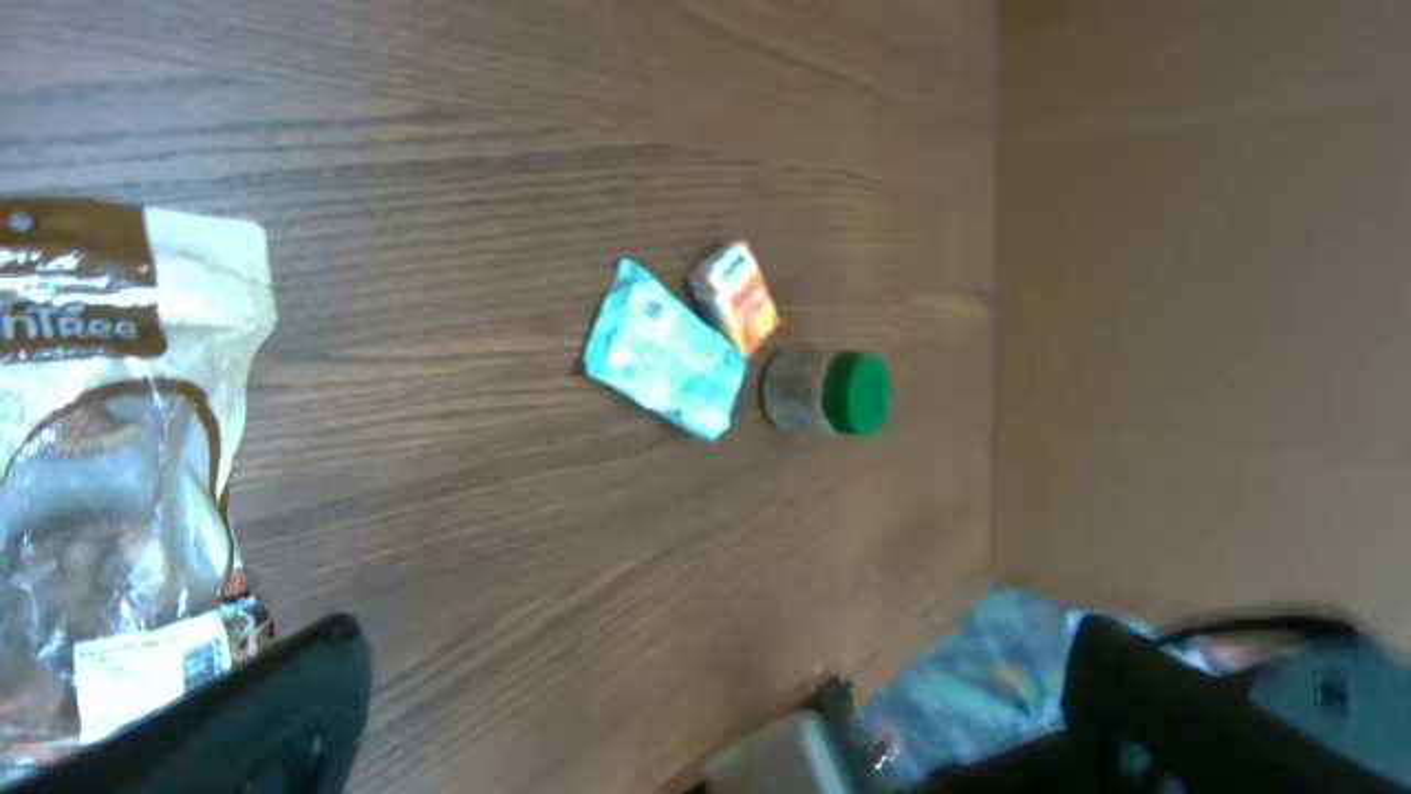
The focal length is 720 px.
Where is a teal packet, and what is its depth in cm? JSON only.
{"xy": [658, 353], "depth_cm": 47.0}
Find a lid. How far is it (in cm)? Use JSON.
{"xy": [860, 378], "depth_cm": 54.2}
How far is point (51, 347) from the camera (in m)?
0.244
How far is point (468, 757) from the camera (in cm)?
40.9
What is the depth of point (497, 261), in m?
0.399
